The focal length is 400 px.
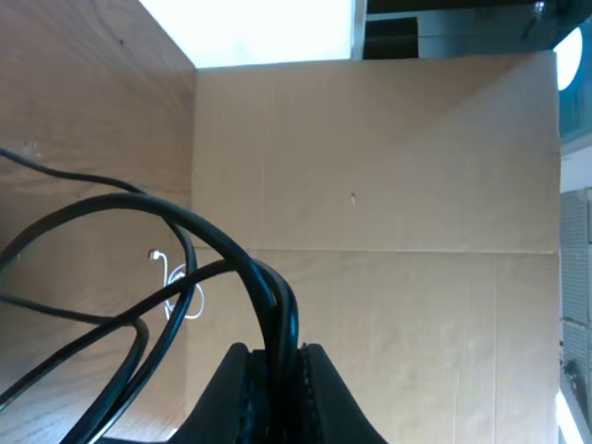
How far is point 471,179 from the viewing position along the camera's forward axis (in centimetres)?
82.6

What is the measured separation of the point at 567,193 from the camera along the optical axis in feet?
9.814

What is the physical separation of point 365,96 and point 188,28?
382mm

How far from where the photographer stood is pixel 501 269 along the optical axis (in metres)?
0.818

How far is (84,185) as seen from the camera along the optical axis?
1.724ft

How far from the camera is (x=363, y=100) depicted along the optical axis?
33.71 inches

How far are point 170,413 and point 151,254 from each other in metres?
0.344

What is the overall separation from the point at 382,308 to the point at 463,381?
0.708ft

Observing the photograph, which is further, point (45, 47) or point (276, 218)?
point (276, 218)

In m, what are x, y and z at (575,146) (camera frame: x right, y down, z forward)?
(1.193, -0.325, 1.745)

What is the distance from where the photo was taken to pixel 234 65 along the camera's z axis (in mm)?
899

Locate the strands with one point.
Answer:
(280, 307)

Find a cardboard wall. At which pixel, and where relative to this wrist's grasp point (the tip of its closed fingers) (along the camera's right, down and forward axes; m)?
(378, 222), offset (0.176, -0.033, 0.753)

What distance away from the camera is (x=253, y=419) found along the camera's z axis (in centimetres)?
7.5

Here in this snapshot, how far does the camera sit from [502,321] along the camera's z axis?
2.683 feet

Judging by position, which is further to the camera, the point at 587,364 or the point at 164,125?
the point at 587,364

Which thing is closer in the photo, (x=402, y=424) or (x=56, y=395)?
(x=56, y=395)

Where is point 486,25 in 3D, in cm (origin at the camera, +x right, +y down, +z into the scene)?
(149.3, -154.5, 317.9)

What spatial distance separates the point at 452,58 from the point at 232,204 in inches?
21.76
